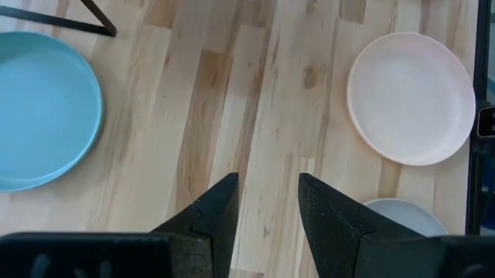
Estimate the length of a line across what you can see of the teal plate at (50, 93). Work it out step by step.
Real size ≈ 17.2 cm
Opposite edges: (51, 38), (51, 180)
Size in the image = 180 - 38 = 142 px
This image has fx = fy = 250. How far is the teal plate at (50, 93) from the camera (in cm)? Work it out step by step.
Depth = focal length · real size / size in the image = 250 · 17.2 / 142 = 30.3 cm
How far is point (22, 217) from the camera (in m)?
0.288
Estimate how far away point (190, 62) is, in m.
0.332
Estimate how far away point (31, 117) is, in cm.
30.0
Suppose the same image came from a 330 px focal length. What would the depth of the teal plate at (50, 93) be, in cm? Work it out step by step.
Depth = focal length · real size / size in the image = 330 · 17.2 / 142 = 40.0 cm
